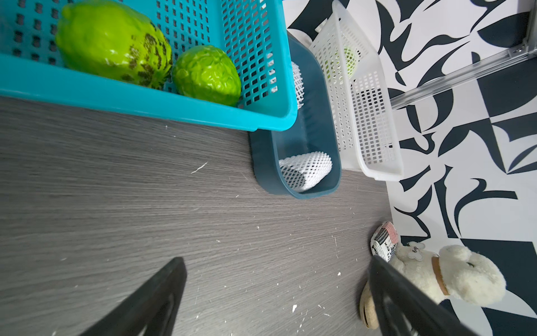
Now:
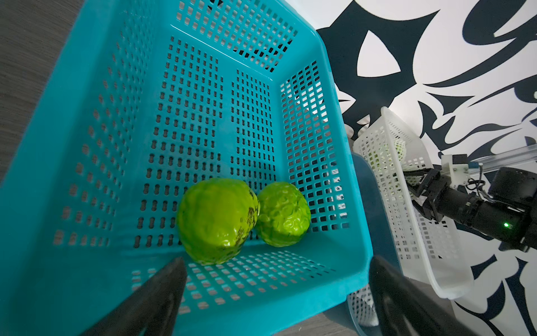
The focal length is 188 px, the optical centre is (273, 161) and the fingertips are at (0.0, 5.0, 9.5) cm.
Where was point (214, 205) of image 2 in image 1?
[93, 11]
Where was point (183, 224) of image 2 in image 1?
[60, 39]
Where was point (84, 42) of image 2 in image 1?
out of view
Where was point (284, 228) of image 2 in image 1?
[203, 80]
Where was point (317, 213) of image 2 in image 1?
[250, 87]
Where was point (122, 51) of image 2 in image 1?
out of view
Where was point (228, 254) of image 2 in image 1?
[124, 78]
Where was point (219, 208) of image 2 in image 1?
[99, 15]
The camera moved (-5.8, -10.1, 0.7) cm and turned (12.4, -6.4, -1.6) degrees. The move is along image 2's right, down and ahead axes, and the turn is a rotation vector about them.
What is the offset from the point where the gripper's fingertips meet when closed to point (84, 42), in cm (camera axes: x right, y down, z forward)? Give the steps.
In image 1: out of view, so can't triangulate
Depth ≈ 10.3 cm
Right of the camera ≈ -10.4 cm
Down from the camera ≈ -6.1 cm
From the fingertips = (right, down, depth) - fingertips = (-10.4, -6.1, 10.3) - (0.0, 5.0, 9.5) = (-10.4, -11.1, 0.8) cm
Between the fingers? no
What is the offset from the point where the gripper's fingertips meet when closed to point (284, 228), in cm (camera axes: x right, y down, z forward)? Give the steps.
In image 1: (203, 80)
Lens distortion: small, but non-square pixels can throw off triangulation
Depth ≈ 19.8 cm
Right of the camera ≈ 1.2 cm
Down from the camera ≈ 6.6 cm
From the fingertips = (right, down, depth) - fingertips = (1.2, 6.6, 19.8) - (0.0, 5.0, 9.5) = (1.2, 1.6, 10.3) cm
Between the fingers? no
